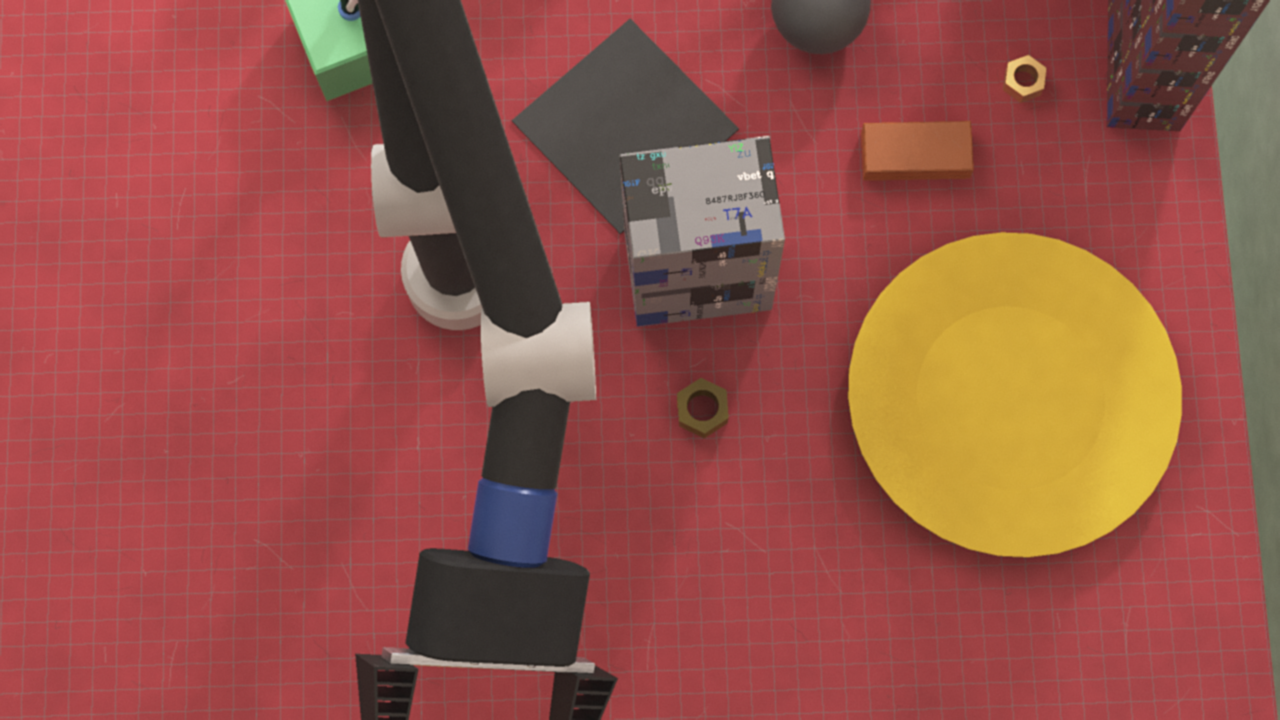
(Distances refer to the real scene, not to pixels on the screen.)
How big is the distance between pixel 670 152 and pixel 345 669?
1.286 feet

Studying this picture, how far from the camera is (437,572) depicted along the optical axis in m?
1.125

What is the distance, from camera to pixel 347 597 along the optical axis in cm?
137.2

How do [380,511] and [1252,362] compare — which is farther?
[1252,362]

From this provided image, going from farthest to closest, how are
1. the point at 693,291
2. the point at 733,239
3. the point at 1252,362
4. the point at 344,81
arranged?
the point at 1252,362
the point at 344,81
the point at 693,291
the point at 733,239

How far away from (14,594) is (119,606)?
0.226ft

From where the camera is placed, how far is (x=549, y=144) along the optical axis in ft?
4.725

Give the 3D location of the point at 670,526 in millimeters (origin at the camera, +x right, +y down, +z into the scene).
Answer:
(20, 108, 1380)

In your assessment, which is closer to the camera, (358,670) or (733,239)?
(358,670)

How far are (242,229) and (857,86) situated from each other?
0.427 meters

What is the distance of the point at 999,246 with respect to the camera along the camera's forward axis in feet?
4.605

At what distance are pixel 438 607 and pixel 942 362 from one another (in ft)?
1.413

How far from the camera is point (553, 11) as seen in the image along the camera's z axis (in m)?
1.466

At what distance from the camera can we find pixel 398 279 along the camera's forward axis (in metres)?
1.422

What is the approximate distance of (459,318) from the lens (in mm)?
1382

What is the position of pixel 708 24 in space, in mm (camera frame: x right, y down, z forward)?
(47, -230, 1462)

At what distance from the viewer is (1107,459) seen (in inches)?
54.27
